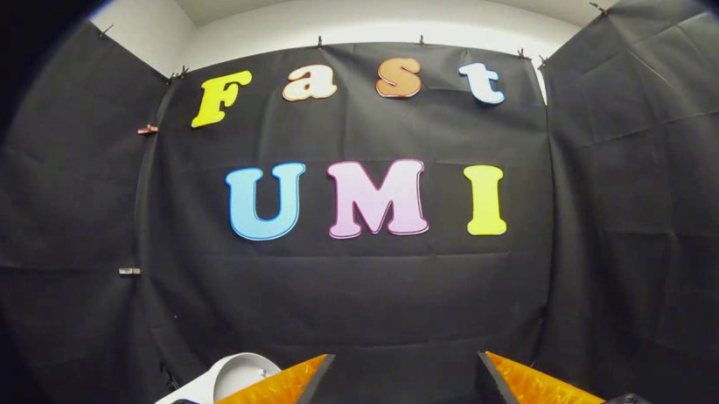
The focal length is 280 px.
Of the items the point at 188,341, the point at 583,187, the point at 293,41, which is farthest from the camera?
the point at 293,41

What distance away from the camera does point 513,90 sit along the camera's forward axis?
3.445 ft

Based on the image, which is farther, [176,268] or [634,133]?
[176,268]

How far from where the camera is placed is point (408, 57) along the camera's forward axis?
1100 millimetres

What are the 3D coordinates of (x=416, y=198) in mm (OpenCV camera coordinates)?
(206, -14, 1009)

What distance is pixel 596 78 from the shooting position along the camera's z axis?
64.6 cm

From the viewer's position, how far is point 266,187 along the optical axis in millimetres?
1038

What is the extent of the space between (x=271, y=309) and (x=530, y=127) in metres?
1.37

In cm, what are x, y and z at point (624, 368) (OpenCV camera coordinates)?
(88.3, 64.0, 44.6)

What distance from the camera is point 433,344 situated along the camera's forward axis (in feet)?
3.05

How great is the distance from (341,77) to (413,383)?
1504 mm

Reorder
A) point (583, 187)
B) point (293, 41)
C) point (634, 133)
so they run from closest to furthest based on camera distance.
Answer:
point (634, 133) < point (583, 187) < point (293, 41)

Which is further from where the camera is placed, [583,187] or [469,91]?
[469,91]

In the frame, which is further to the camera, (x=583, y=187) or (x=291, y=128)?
(x=291, y=128)

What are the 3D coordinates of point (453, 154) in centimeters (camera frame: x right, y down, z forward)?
(35.2, -21.7, 102.8)

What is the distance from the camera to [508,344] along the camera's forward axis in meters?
0.91

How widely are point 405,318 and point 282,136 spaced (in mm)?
928

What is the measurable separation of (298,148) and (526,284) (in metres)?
1.09

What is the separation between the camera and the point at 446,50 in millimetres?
1099

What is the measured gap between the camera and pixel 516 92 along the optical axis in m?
1.05

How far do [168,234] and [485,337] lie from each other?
1446 millimetres

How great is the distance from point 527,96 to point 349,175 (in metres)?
0.91

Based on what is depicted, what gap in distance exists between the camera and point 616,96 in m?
0.57
